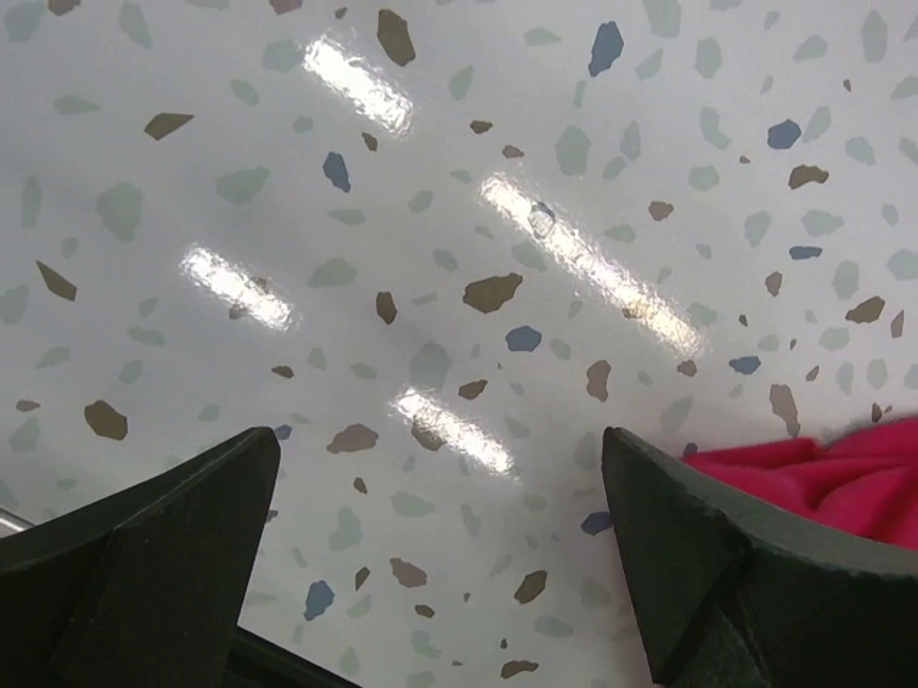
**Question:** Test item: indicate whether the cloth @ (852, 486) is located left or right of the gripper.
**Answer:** Right.

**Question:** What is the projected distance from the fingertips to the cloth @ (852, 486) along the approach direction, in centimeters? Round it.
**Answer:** 5cm.

